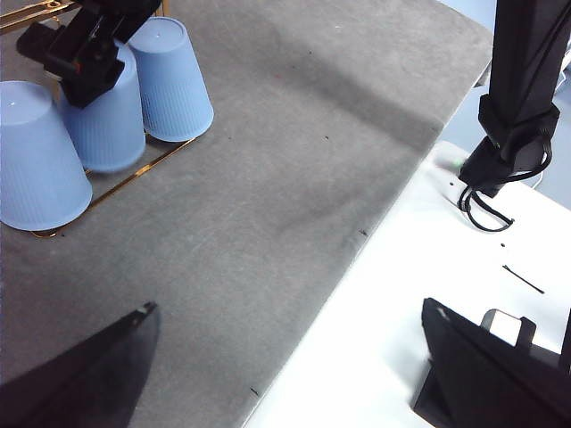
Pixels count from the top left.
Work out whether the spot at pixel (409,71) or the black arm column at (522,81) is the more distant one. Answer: The spot at pixel (409,71)
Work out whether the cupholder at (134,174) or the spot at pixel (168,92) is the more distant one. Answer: The cupholder at (134,174)
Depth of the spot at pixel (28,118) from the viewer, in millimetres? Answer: 304mm
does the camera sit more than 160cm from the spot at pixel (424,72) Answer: No
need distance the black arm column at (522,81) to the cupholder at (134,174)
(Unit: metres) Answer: 0.44m
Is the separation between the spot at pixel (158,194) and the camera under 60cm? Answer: Yes
